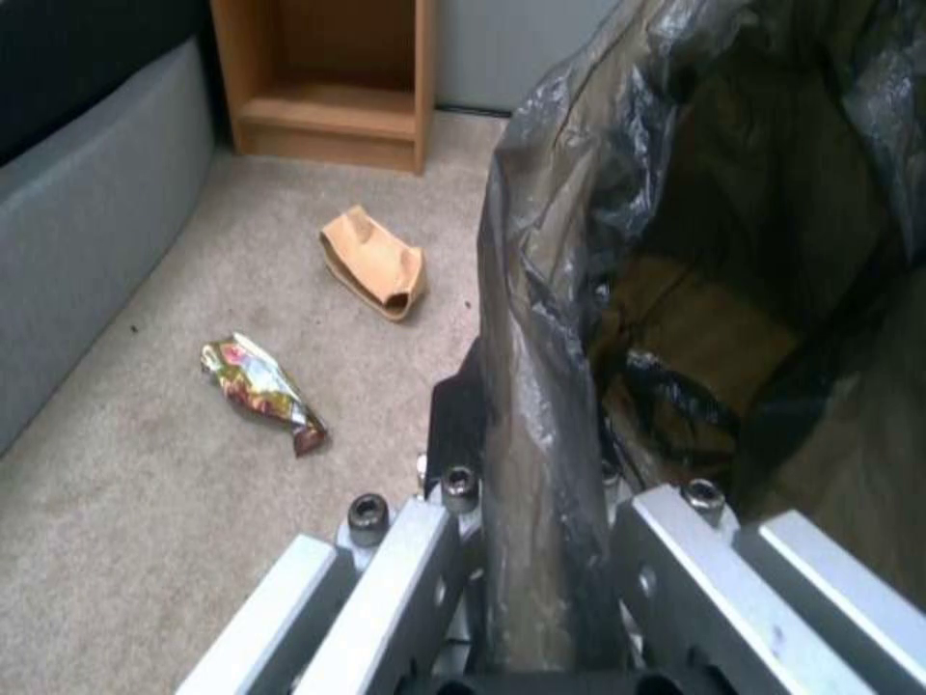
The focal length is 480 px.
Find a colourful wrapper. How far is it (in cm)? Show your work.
Pixel: (249, 375)
Edges: (214, 342), (318, 446)
Size in the image = √((318 − 214)² + (446 − 342)²) = 147 px
Actual size ≈ 18.8 cm
Distance = focal length × actual size ÷ size in the image = 480 × 18.8 ÷ 147 = 61.4 cm
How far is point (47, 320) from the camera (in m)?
0.552
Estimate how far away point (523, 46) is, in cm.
115.5
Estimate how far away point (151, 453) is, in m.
0.540
